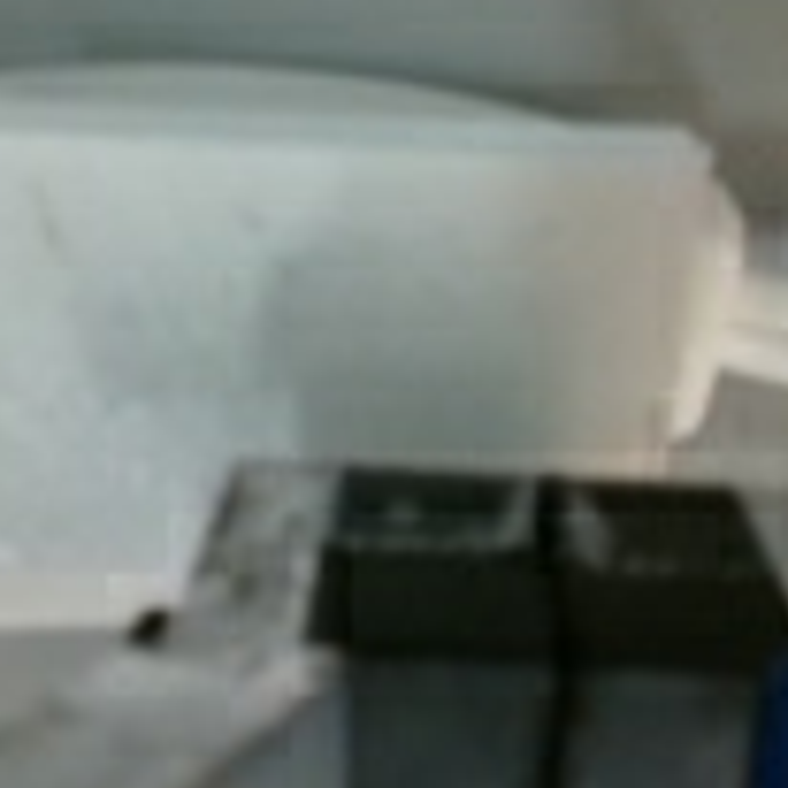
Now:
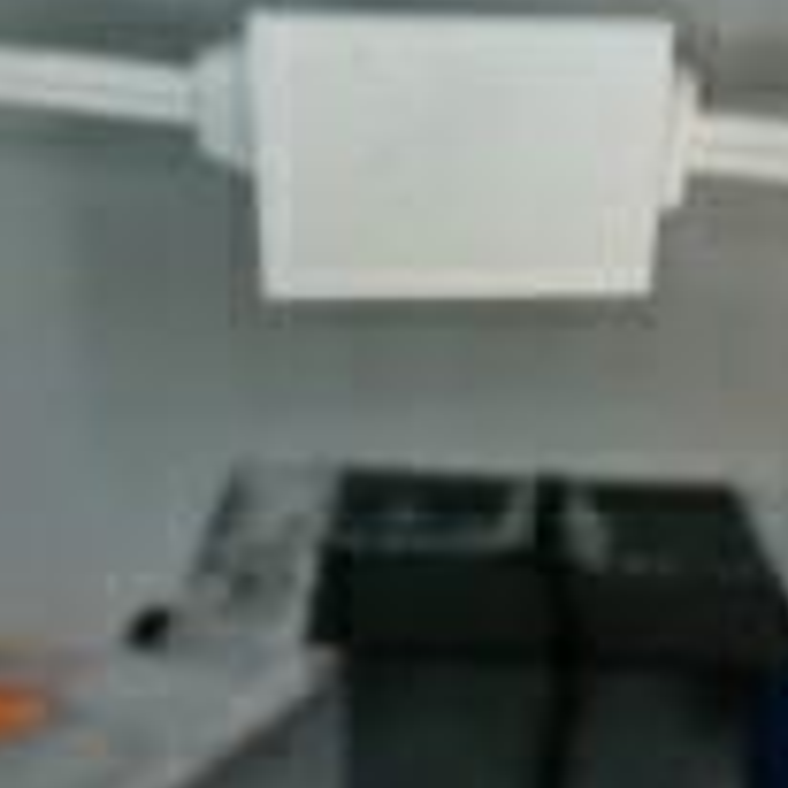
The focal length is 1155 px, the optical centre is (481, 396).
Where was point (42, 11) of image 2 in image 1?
out of view
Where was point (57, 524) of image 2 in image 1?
out of view
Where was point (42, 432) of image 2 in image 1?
out of view
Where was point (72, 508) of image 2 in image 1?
out of view
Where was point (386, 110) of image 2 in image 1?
[106, 297]
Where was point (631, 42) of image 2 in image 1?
[615, 191]
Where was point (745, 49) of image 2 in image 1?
out of view
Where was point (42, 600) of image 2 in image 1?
out of view
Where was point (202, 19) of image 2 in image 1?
out of view
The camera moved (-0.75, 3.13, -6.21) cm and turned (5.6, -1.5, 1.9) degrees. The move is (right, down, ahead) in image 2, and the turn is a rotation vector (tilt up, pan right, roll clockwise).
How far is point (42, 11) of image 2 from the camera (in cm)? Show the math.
In image 1: out of view, so can't triangulate
Depth: about 14.5 cm
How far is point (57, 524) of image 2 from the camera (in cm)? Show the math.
In image 1: out of view, so can't triangulate
Depth: about 18.4 cm
